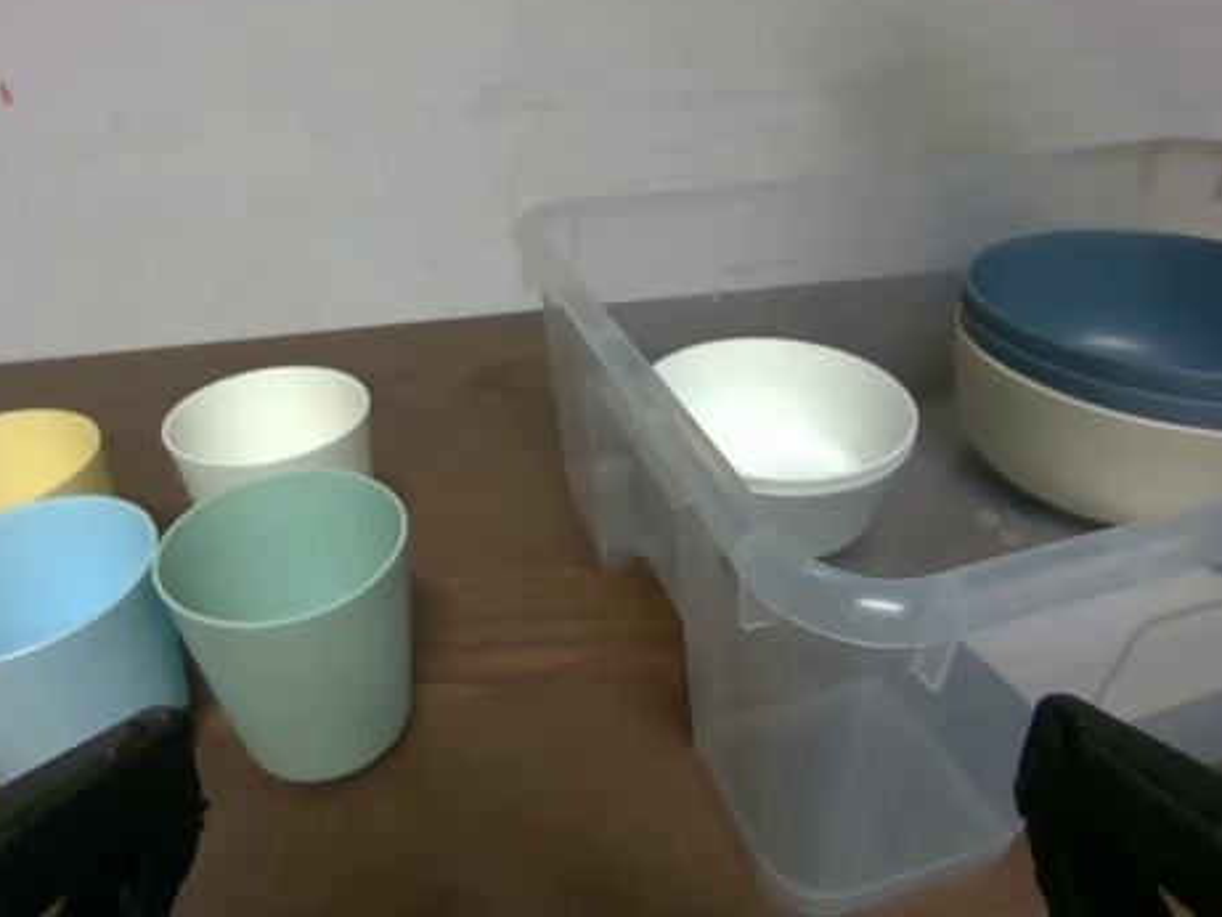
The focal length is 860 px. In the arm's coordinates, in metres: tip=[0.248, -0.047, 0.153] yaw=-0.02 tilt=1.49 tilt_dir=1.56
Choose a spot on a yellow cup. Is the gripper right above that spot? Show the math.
Yellow cup: at (11, 457)
Spot straight below the gripper: below the image
Offset right in the image ≈ -0.230 m
Offset up in the image ≈ 0.220 m
Image right, in the arm's axes = (cos(yaw), sin(yaw)) = (cos(-0.02), sin(-0.02)) = (1.000, -0.020)
Image up, in the arm's axes = (-sin(yaw), cos(yaw)) = (0.020, 1.000)
Move = offset right * image right + offset up * image up = -0.230 * (1.000, -0.020) + 0.220 * (0.020, 1.000) = (-0.226, 0.225) m
Target = tip + move = (0.248, -0.047) + (-0.226, 0.225) = (0.022, 0.178) m
Length of the move = sqrt((-0.226)^2 + 0.225^2) = 0.319 m
Lined up (within 0.02 m)? 0.319 >= 0.02, so no
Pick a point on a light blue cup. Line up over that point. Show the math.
Light blue cup: at (51, 576)
Spot straight below the gripper: below the image
Offset right in the image ≈ -0.184 m
Offset up in the image ≈ 0.160 m
Image right, in the arm's axes = (cos(yaw), sin(yaw)) = (cos(-0.02), sin(-0.02)) = (1.000, -0.020)
Image up, in the arm's axes = (-sin(yaw), cos(yaw)) = (0.020, 1.000)
Move = offset right * image right + offset up * image up = -0.184 * (1.000, -0.020) + 0.160 * (0.020, 1.000) = (-0.181, 0.164) m
Target = tip + move = (0.248, -0.047) + (-0.181, 0.164) = (0.067, 0.117) m
Length of the move = sqrt((-0.181)^2 + 0.164^2) = 0.244 m
Already lined up (within 0.02 m)? 0.244 >= 0.02, so no
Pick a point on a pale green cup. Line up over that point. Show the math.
Pale green cup: at (282, 571)
Spot straight below the gripper: below the image
Offset right in the image ≈ -0.112 m
Offset up in the image ≈ 0.176 m
Image right, in the arm's axes = (cos(yaw), sin(yaw)) = (cos(-0.02), sin(-0.02)) = (1.000, -0.020)
Image up, in the arm's axes = (-sin(yaw), cos(yaw)) = (0.020, 1.000)
Move = offset right * image right + offset up * image up = -0.112 * (1.000, -0.020) + 0.176 * (0.020, 1.000) = (-0.108, 0.178) m
Target = tip + move = (0.248, -0.047) + (-0.108, 0.178) = (0.140, 0.131) m
Length of the move = sqrt((-0.108)^2 + 0.178^2) = 0.208 m
Already lined up (within 0.02 m)? 0.208 >= 0.02, so no
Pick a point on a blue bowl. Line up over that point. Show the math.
Blue bowl: at (1178, 316)
Spot straight below the gripper: below the image
Offset right in the image ≈ 0.289 m
Offset up in the image ≈ 0.333 m
Image right, in the arm's axes = (cos(yaw), sin(yaw)) = (cos(-0.02), sin(-0.02)) = (1.000, -0.020)
Image up, in the arm's axes = (-sin(yaw), cos(yaw)) = (0.020, 1.000)
Move = offset right * image right + offset up * image up = 0.289 * (1.000, -0.020) + 0.333 * (0.020, 1.000) = (0.296, 0.327) m
Target = tip + move = (0.248, -0.047) + (0.296, 0.327) = (0.544, 0.280) m
Length of the move = sqrt(0.296^2 + 0.327^2) = 0.441 m
Already lined up (within 0.02 m)? 0.441 >= 0.02, so no
